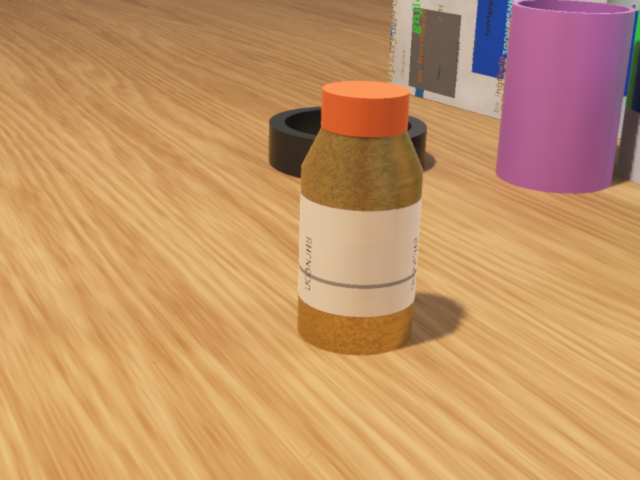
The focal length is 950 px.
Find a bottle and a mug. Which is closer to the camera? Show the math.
Bottle: at (359, 222), depth ≈ 32.1 cm
Mug: at (563, 94), depth ≈ 51.3 cm
Comparison: 32.1 < 51.3
Closer to the camera: bottle
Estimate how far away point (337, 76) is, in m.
0.844
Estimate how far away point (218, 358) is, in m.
0.332
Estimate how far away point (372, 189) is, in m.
0.317
